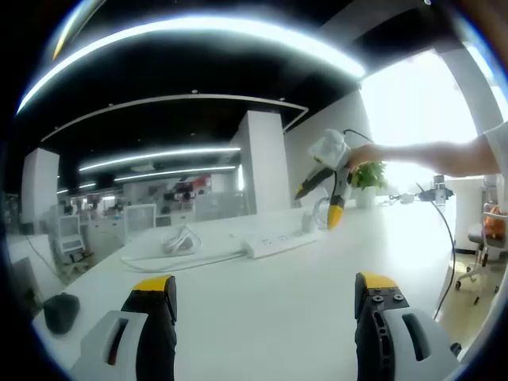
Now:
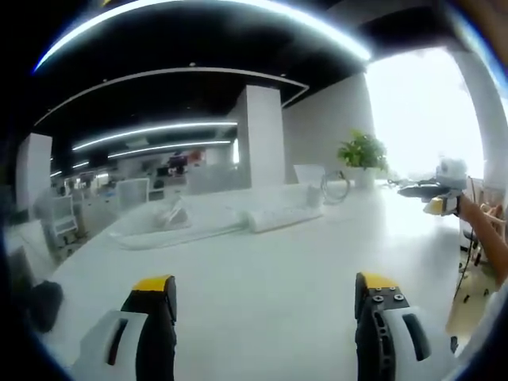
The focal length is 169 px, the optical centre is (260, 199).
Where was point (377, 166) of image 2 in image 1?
[375, 184]
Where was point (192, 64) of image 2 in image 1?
[194, 91]
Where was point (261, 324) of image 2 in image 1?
[251, 333]
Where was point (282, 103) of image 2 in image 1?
[284, 127]
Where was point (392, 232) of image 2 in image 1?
[384, 250]
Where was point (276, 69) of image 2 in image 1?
[275, 93]
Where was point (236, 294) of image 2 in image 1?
[233, 310]
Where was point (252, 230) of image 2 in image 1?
[250, 256]
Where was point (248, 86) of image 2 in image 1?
[249, 112]
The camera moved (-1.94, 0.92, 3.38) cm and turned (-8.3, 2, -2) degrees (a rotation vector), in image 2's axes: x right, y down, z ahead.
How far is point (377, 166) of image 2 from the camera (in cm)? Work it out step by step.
Same point in image 1: (375, 184)
Lens distortion: too large to triangulate
Estimated depth ≈ 78.7 cm
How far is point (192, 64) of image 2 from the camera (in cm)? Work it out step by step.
Same point in image 1: (194, 91)
Lens distortion: too large to triangulate
Estimated depth ≈ 181.0 cm
